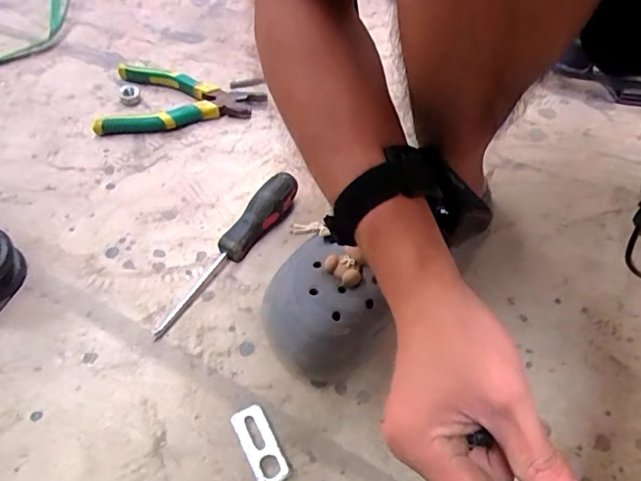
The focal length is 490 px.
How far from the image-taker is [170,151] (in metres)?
0.547

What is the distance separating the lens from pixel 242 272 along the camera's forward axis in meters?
0.453

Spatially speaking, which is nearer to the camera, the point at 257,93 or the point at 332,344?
the point at 332,344

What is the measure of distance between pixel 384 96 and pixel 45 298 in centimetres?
33.2

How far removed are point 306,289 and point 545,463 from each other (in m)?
0.215

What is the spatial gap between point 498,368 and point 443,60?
153 mm

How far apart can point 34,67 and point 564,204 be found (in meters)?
0.645

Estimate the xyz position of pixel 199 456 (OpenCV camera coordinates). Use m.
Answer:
(-0.088, 0.158, 0.352)

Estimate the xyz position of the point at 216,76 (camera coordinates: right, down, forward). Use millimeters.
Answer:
(-135, -213, 644)

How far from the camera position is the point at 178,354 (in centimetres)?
39.9

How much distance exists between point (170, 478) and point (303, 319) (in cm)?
14.6

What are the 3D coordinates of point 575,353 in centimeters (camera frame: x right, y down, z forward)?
(21.9, 9.7, 41.4)

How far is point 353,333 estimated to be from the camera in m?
0.371

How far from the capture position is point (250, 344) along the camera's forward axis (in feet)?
1.339

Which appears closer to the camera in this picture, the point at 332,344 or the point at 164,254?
the point at 332,344

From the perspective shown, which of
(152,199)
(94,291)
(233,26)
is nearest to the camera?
(94,291)

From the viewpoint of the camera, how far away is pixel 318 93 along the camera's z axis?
0.983ft

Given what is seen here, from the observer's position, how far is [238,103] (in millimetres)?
587

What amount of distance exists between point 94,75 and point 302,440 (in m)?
0.514

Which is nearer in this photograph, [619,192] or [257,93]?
[619,192]

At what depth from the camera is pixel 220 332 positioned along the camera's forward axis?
0.413 m

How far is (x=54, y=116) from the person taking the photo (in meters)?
0.567

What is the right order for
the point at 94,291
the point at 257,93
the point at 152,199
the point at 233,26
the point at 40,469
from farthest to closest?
the point at 233,26 > the point at 257,93 > the point at 152,199 > the point at 94,291 > the point at 40,469
